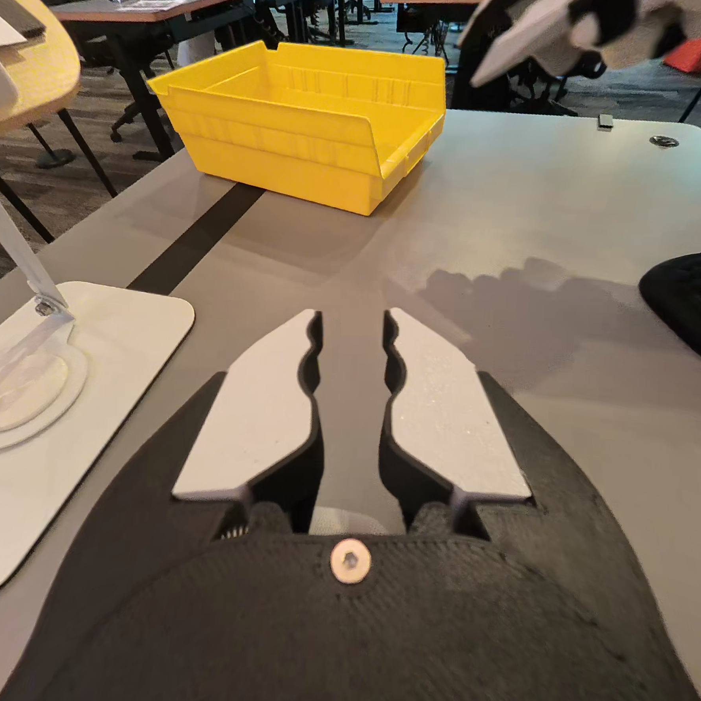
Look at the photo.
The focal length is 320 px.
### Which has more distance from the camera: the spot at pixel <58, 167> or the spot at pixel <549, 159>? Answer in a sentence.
The spot at pixel <58, 167> is further away.

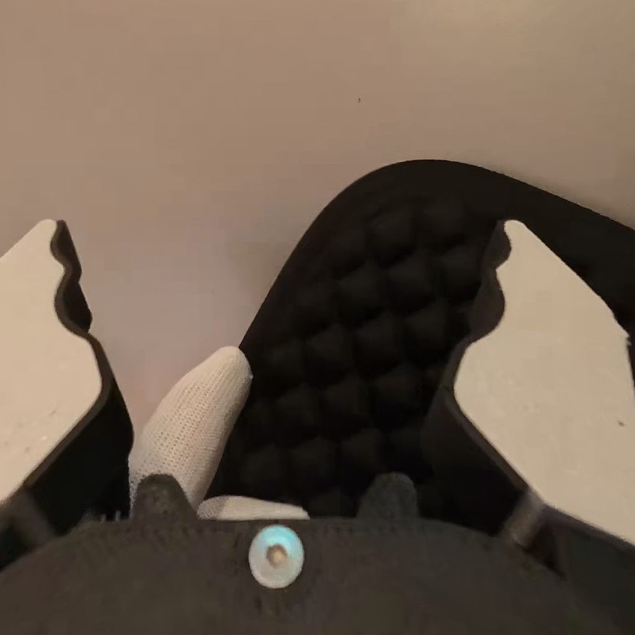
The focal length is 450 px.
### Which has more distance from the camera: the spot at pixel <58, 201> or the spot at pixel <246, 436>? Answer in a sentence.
The spot at pixel <58, 201> is further away.

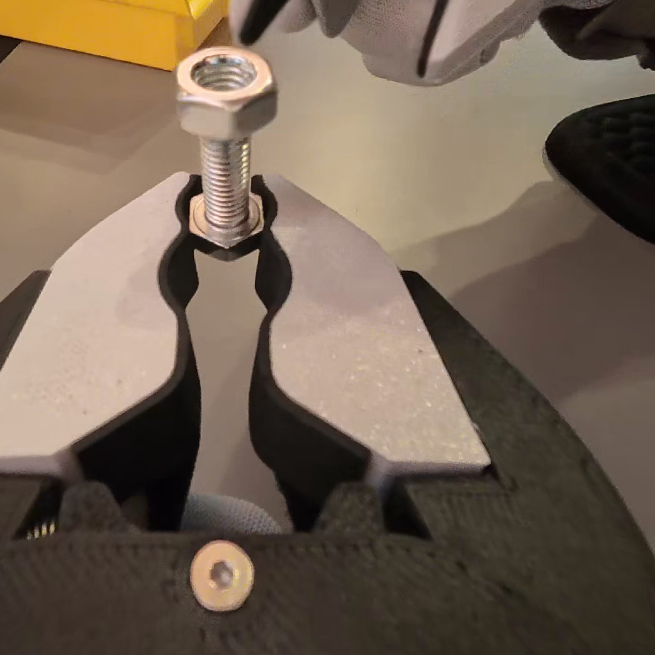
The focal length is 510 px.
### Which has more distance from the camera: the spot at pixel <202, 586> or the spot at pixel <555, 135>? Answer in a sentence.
The spot at pixel <555, 135> is further away.

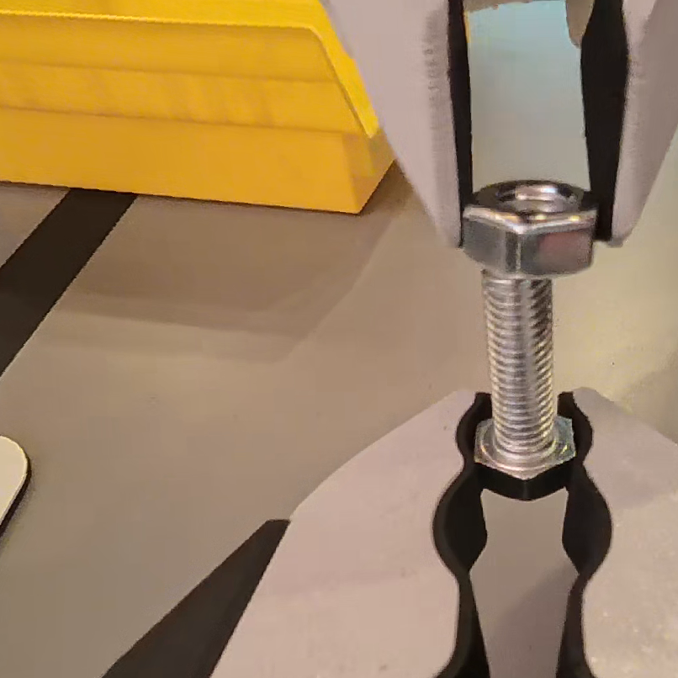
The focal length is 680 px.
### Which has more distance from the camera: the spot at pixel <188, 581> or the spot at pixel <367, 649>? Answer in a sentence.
The spot at pixel <188, 581> is further away.

